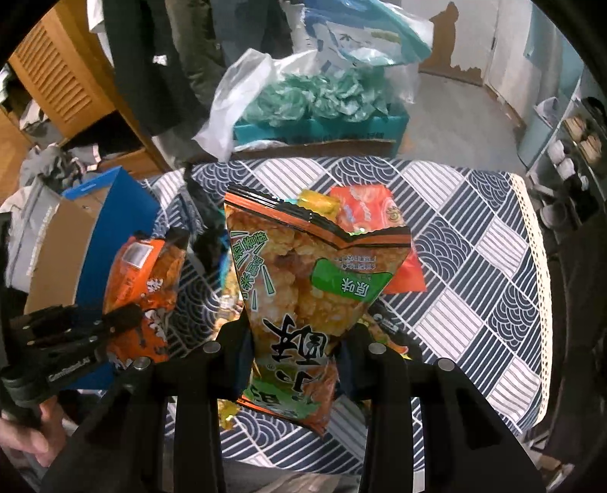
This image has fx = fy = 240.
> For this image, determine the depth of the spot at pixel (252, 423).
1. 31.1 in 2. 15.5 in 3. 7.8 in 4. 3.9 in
3
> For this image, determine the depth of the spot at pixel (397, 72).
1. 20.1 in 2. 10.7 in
2
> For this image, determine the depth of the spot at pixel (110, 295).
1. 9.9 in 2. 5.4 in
2
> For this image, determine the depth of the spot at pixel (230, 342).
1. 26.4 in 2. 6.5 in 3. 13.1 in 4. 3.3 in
4
